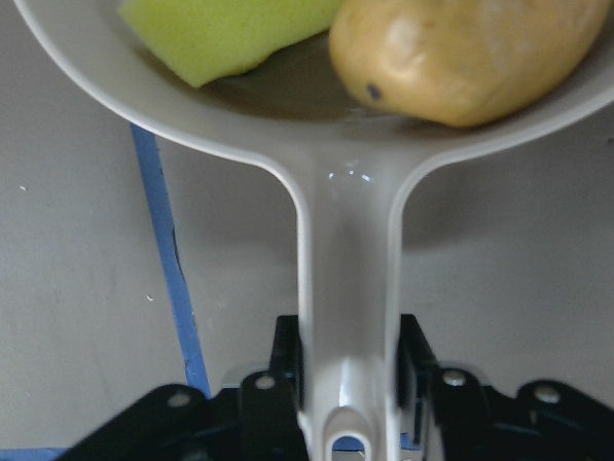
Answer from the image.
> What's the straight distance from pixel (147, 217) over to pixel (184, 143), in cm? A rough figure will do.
Straight line: 8 centimeters.
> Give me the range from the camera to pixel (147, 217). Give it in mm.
Looks like 222 millimeters.
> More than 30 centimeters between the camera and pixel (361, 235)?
No
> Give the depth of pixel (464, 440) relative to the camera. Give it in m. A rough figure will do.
Depth: 0.08 meters.
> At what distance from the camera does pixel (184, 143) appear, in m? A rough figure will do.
0.15 meters from the camera.
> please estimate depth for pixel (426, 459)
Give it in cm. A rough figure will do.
Looks like 11 centimeters.
